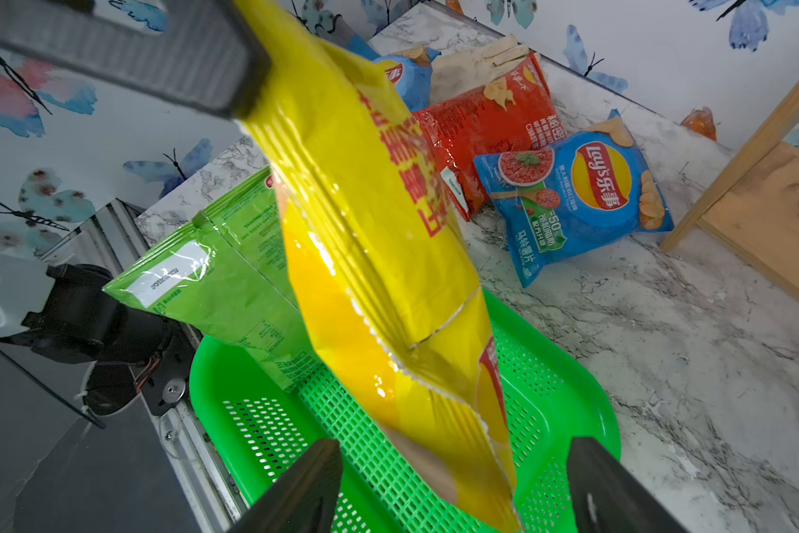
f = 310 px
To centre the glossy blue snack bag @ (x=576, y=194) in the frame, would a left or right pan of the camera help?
right
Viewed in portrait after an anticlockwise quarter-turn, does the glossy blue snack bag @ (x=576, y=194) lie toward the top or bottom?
top
